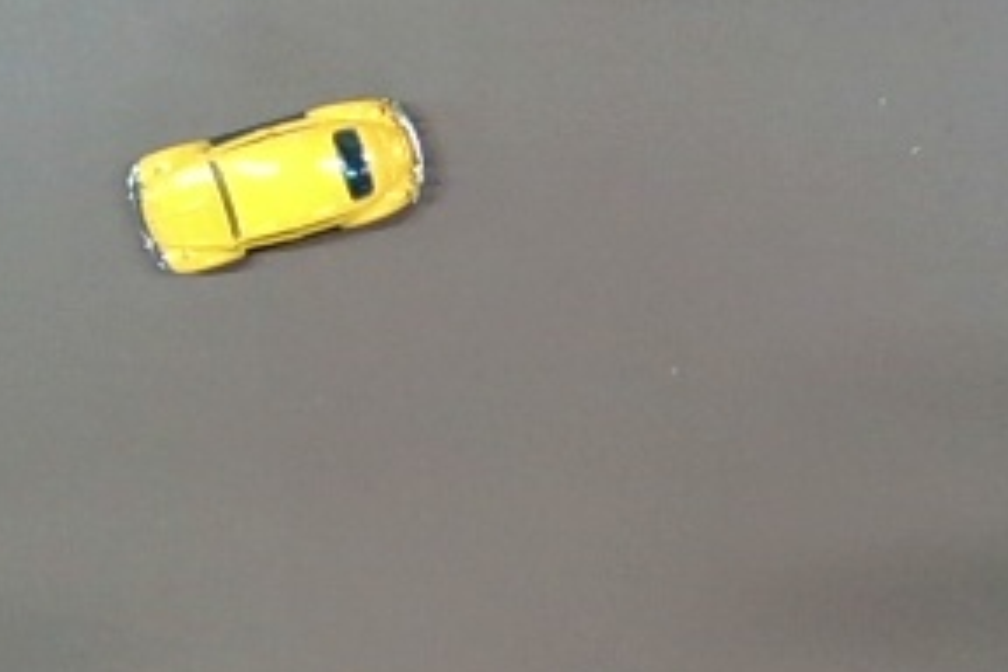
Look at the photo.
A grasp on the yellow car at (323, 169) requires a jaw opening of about 4.3 centimetres.
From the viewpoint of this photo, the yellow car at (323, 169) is 49.8 centimetres away.
